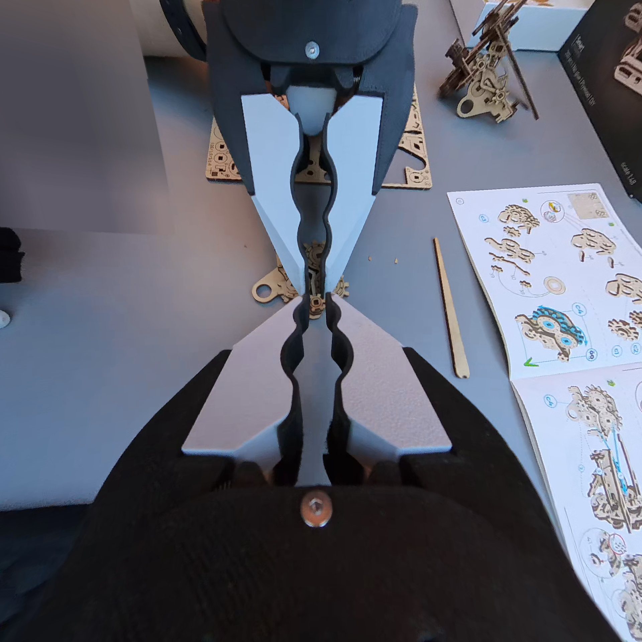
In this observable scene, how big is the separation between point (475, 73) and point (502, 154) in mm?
67

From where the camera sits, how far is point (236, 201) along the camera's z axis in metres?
0.205

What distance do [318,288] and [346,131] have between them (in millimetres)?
85

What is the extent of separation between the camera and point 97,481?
0.473ft

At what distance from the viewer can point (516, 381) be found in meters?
0.176

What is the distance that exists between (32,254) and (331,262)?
7.95 inches

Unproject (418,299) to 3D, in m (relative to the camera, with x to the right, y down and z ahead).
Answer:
(0.069, -0.015, 0.191)

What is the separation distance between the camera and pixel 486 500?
0.055 metres

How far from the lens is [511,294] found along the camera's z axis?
19.1 cm

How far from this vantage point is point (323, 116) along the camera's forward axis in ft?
0.476

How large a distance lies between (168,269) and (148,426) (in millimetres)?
144

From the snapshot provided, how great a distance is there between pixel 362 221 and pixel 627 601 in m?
0.246

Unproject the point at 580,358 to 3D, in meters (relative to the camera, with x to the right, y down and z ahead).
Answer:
(0.175, 0.025, 0.182)

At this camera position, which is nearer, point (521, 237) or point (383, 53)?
point (383, 53)

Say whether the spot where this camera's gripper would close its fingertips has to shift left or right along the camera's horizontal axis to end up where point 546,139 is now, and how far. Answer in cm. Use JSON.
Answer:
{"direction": "right", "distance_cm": 20.9}

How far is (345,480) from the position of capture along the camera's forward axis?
152 mm

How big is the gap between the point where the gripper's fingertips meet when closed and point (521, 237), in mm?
176

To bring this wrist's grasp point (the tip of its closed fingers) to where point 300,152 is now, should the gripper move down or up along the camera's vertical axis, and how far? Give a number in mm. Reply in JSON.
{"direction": "up", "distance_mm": 68}

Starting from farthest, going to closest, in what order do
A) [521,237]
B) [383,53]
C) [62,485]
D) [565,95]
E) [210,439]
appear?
[565,95] → [521,237] → [62,485] → [383,53] → [210,439]

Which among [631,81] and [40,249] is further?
[631,81]

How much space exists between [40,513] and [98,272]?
0.447 feet

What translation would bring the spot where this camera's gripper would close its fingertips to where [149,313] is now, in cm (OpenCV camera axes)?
(-10.9, 0.9, 2.1)

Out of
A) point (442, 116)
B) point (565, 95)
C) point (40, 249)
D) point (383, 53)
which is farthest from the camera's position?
point (565, 95)

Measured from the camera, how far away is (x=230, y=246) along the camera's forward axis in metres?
0.193

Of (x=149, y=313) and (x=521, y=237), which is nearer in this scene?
(x=149, y=313)

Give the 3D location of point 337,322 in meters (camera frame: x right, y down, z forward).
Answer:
(0.007, 0.001, 0.109)

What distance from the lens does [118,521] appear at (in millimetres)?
52
